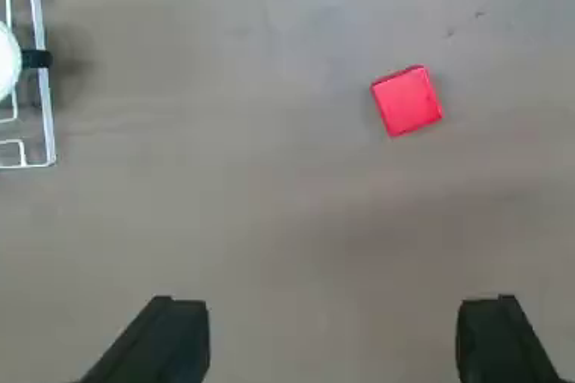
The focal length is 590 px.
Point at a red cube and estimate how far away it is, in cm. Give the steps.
Position in the image: (407, 102)
Edges: (380, 111), (435, 89)
Span in pixels = √((435 − 380)² + (111 − 89)²) = 59 px
Real span ≈ 5.5 cm
Depth = focal length × real span ÷ span in pixels = 590 × 5.5 ÷ 59 = 55.0 cm
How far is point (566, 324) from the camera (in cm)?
63.3
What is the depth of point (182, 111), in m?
0.604
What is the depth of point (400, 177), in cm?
61.3
